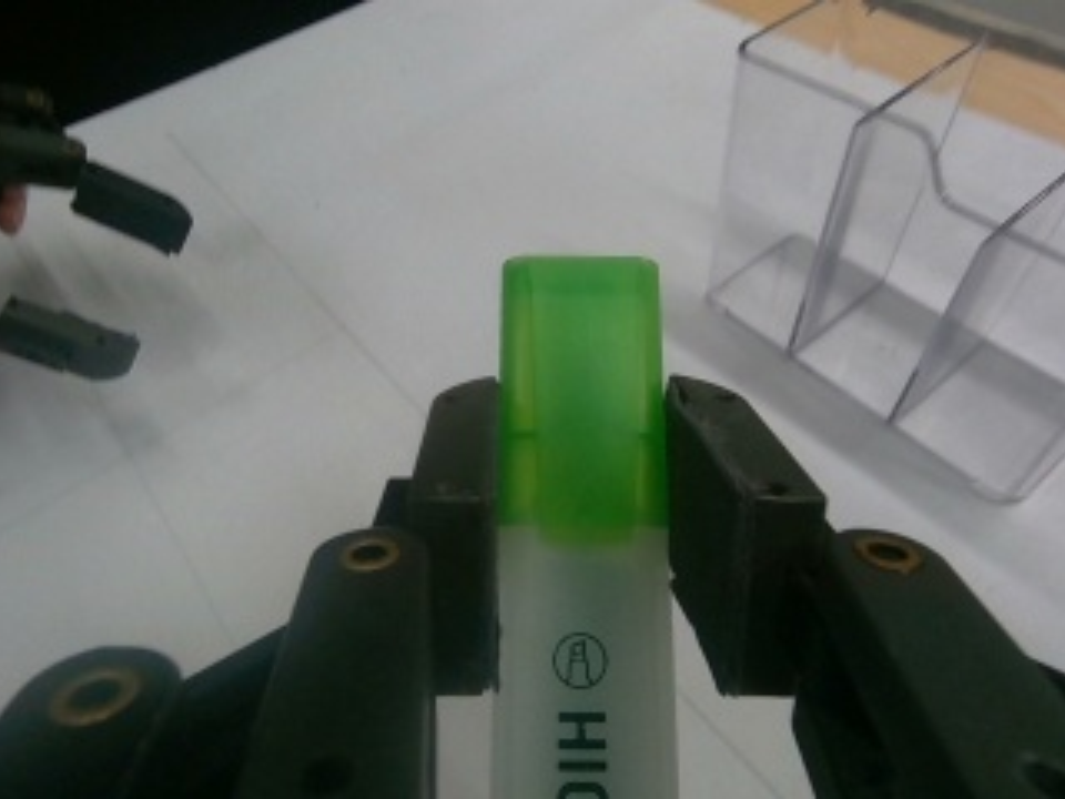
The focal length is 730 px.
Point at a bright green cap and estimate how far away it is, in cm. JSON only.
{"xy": [580, 337], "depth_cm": 9.4}
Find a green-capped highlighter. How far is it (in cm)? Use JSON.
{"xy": [584, 704], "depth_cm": 8.4}
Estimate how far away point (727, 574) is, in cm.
7.5
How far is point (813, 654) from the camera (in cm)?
6.9
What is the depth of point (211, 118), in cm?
40.5
